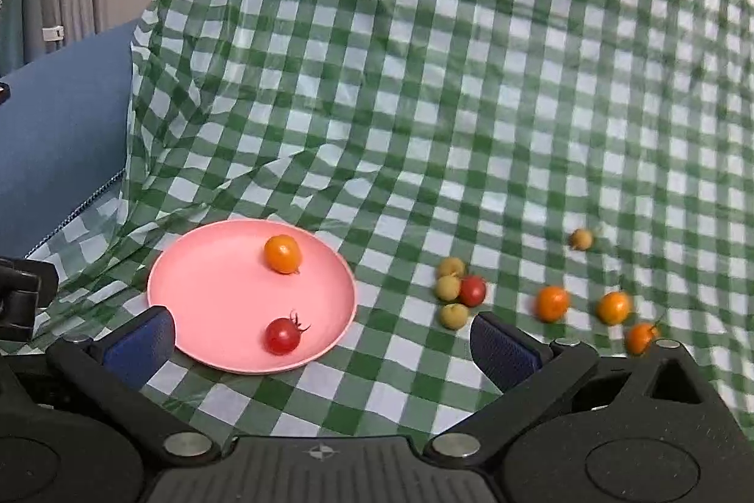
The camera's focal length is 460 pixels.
### If the red tomato at pixel column 472, row 296 got shoved toward the cherry tomato at pixel column 282, row 252, would it move to the right from the camera's view?
No.

### Seen from the camera, which direction should I sweep my arm to get from the cherry tomato at pixel column 282, row 252 over to the red tomato at pixel column 472, row 296: right or left?
Right.

### Moving sideways, through which edge could the bare pink plate at pixel column 214, row 280 leave the frame after the shorter trip: left or right?
Left.

